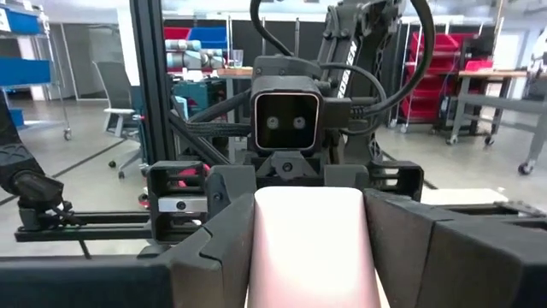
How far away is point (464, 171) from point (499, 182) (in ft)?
0.852

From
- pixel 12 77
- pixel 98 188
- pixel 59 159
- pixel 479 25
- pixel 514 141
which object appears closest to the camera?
pixel 98 188

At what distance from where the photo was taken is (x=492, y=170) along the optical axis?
2470mm

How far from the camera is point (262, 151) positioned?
0.602ft

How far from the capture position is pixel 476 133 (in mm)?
3424

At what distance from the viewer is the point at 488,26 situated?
359.5cm

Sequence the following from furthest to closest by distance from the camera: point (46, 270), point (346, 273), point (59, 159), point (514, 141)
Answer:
point (514, 141)
point (59, 159)
point (346, 273)
point (46, 270)

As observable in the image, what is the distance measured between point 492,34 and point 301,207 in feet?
14.653

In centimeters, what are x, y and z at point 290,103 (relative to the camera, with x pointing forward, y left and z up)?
(17.1, -0.9, 3.2)

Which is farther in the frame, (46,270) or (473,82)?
(473,82)

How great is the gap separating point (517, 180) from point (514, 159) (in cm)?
55.4

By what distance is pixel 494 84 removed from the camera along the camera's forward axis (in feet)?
10.994

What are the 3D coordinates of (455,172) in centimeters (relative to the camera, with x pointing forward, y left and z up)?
(242.3, -159.1, -14.8)

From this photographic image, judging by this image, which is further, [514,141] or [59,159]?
[514,141]

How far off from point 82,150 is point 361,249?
123.97 inches

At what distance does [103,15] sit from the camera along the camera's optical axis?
11.448 ft

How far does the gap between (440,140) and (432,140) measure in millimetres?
104

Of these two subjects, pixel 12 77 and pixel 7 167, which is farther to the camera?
pixel 12 77

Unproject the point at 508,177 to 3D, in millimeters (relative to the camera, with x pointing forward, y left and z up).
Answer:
(2346, -1990, -188)

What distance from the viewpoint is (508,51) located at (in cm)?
347.7

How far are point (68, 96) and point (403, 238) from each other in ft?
15.924

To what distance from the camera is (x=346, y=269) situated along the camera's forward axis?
9.0 centimetres

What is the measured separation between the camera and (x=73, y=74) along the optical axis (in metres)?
3.764
